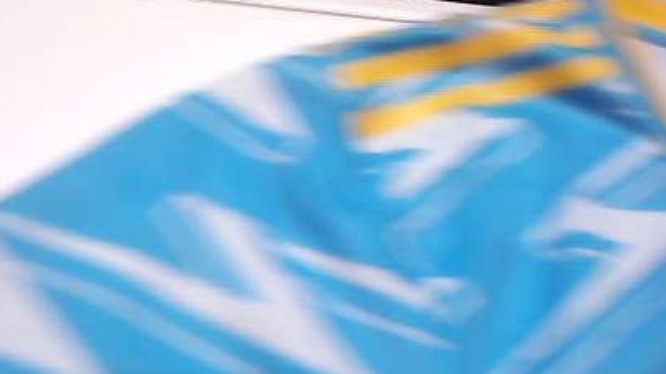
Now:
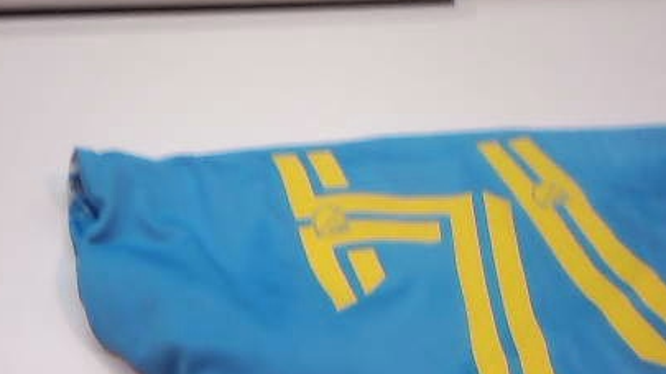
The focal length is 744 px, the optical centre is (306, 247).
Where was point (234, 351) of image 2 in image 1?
out of view
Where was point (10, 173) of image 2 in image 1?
[187, 290]
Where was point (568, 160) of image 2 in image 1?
out of view
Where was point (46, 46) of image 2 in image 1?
[257, 31]
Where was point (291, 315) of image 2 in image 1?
out of view
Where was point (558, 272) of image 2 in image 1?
out of view
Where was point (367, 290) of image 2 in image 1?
out of view
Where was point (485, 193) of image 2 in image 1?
out of view
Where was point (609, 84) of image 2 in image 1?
out of view
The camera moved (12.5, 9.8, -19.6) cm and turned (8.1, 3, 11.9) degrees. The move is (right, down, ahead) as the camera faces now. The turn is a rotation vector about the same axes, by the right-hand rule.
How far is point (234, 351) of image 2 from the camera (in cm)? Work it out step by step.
Match in image 1: out of view, so can't triangulate
Depth by eye ~ 33.5 cm
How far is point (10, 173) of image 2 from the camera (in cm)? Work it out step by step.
Match in image 1: (187, 290)
Lens distortion: small
Without the rotation = (187, 290) rotated by (-8.1, -3, -11.9) degrees = (167, 426)
Shift in y = 426 - 173 = 253 px
Pixels from centre = 426 - 247 = 179 px
Depth = (focal length * move down - pixels from centre * move ahead) / shift = (744 * 9.8 - 179 * (-19.6)) / 253 = (7291.2 - (-3508.4)) / 253 = 10799.6 / 253 = 42.7 cm
